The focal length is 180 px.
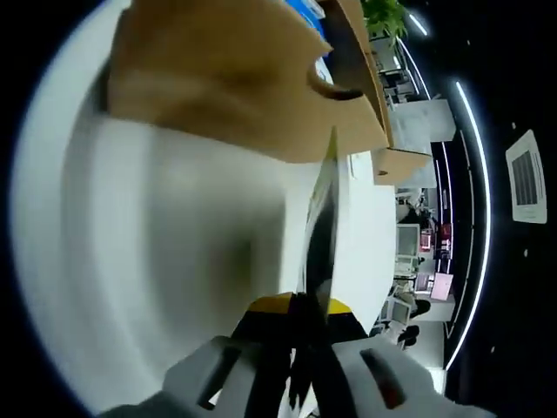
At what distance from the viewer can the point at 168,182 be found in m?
0.123

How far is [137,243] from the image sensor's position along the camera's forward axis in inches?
3.89

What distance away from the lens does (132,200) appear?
0.097 meters

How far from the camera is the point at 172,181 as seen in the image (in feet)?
0.414

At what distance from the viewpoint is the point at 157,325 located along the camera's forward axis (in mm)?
100

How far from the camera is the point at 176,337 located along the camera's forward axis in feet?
0.365
